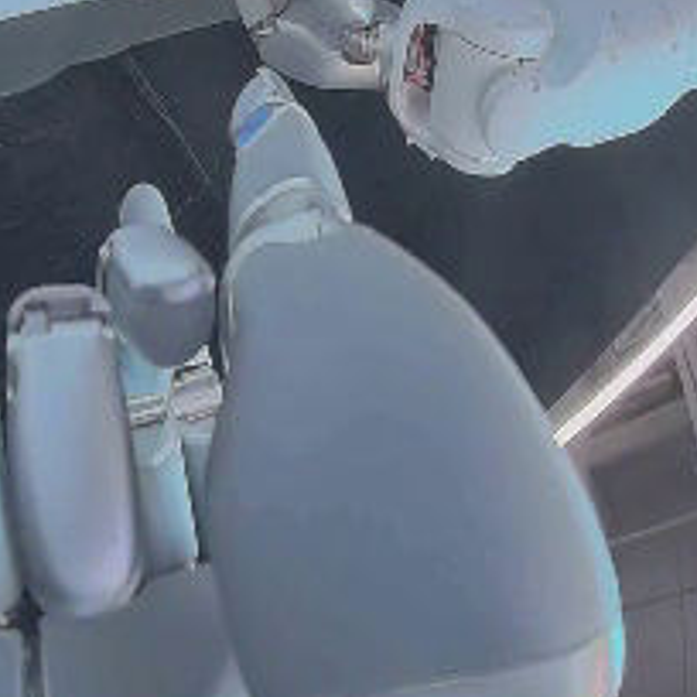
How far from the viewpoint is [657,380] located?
2648 millimetres

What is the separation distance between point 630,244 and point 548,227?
256 mm

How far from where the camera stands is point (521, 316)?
1172mm

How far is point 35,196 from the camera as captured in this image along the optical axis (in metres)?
0.651

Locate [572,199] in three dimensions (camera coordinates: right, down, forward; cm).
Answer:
(56.5, -28.0, 106.5)

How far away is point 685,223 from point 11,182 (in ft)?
5.220

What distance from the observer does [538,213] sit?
3.532ft

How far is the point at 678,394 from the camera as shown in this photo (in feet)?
8.757

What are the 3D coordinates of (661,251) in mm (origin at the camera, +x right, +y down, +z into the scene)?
(869, -188, 1118)

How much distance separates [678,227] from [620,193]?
0.227m

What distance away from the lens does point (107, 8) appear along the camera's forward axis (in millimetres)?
288

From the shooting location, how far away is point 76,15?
0.263 m

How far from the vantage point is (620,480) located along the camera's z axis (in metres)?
2.719

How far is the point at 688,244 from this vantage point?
3.606 feet

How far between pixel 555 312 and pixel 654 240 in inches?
12.93

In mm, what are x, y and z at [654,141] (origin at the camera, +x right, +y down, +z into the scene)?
(794, -391, 1000)
